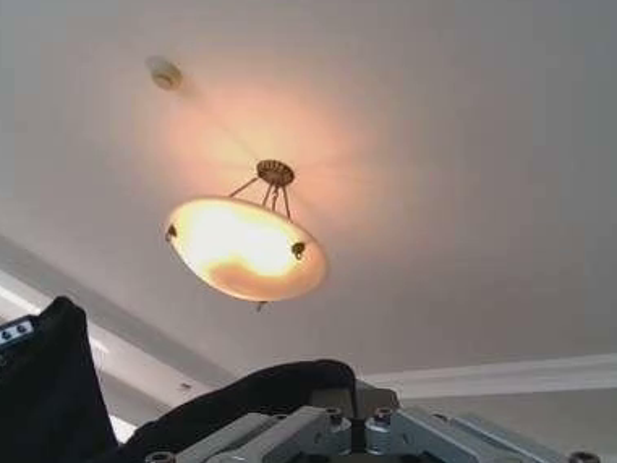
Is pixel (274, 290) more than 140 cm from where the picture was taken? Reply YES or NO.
YES

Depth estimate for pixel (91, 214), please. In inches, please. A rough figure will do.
116

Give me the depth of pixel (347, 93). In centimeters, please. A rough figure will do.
194

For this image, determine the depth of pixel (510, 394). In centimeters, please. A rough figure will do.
315

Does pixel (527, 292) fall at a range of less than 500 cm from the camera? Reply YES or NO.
YES

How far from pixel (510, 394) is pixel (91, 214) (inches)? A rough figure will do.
87

